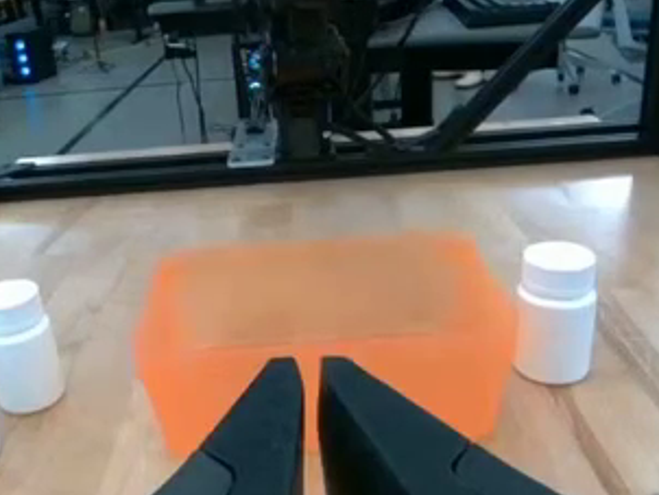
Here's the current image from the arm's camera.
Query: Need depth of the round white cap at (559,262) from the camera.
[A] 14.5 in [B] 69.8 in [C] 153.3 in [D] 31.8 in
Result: A
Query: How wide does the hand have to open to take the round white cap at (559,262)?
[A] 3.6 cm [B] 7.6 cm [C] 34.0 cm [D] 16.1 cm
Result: A
